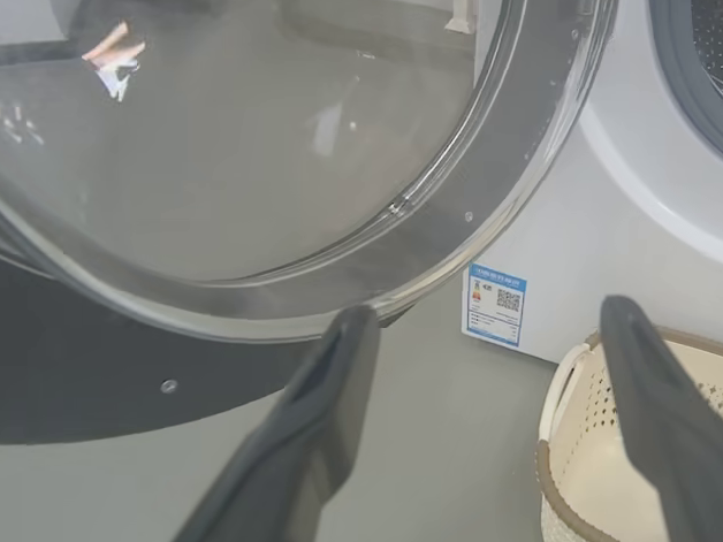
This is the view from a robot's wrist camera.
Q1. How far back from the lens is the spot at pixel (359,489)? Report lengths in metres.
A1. Maybe 0.566 metres.

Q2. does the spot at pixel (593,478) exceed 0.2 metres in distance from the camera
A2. yes

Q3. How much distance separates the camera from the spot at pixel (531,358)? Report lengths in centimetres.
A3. The depth is 64.9 centimetres.

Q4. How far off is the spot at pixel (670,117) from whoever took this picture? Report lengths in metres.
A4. Around 0.391 metres.

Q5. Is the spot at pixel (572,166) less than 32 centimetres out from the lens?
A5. no

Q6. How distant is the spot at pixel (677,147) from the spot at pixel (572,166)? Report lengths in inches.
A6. The distance is about 3.4 inches.

